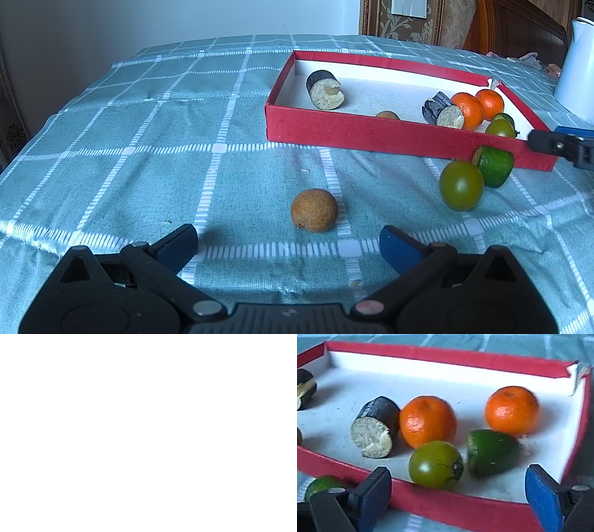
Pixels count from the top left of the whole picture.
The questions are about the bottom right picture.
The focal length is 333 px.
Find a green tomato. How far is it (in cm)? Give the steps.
Location: (436, 464)
Endpoints: (408, 465), (463, 465)
Apparent span = 463 − 408 = 55 px
Actual span ≈ 3.5 cm
Distance = focal length × actual span / apparent span = 333 × 3.5 / 55 = 21.2 cm
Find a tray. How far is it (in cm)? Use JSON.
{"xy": [462, 505], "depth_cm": 16.9}
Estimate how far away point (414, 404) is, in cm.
24.7
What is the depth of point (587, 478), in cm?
21.7
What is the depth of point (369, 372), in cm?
38.8
